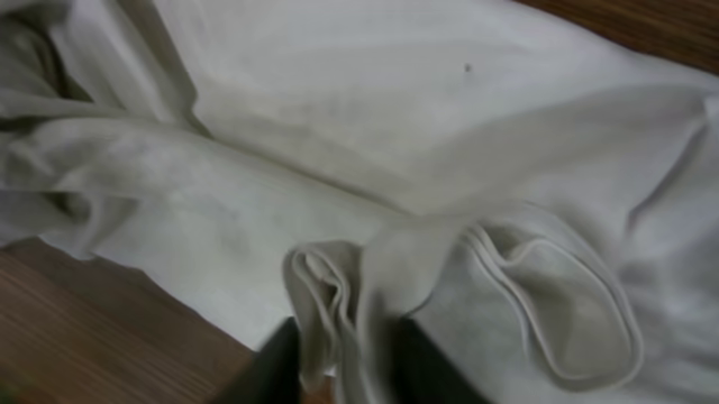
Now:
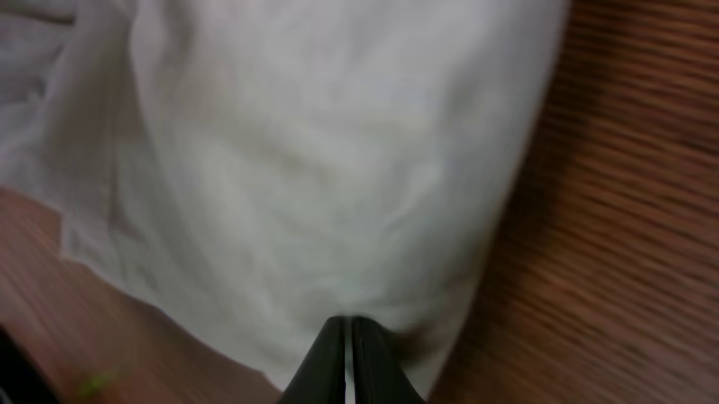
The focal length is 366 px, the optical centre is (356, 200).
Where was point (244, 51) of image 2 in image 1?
[238, 88]
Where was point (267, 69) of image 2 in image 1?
[260, 106]
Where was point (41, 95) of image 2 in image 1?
out of view
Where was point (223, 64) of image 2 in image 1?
[214, 96]
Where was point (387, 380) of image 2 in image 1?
on the gripper
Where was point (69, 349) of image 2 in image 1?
out of view
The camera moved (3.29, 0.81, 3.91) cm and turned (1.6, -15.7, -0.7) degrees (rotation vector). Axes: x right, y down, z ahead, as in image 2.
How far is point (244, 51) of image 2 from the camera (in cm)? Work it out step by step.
In image 1: (238, 88)
Lens distortion: small
With the camera's turn undone = (238, 88) rotated by (-1.6, 15.7, 0.7) degrees = (344, 103)
Disparity in x = 344 - 244 = 100 px
Pixels from centre = 344 - 356 = -12 px
Depth = (focal length * move right - pixels from centre * move ahead) / disparity = (366 * 3.29 - (-12) * 3.91) / 100 = (1204.14 - (-46.92)) / 100 = 1251.06 / 100 = 12.5 cm
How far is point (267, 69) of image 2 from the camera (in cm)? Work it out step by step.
In image 1: (260, 106)
Lens distortion: small
With the camera's turn undone = (260, 106) rotated by (-1.6, 15.7, 0.7) degrees = (364, 119)
Disparity in x = 364 - 267 = 97 px
Pixels from centre = 364 - 356 = 8 px
Depth = (focal length * move right - pixels from centre * move ahead) / disparity = (366 * 3.29 - 8 * 3.91) / 97 = (1204.14 - 31.28) / 97 = 1172.86 / 97 = 12.1 cm
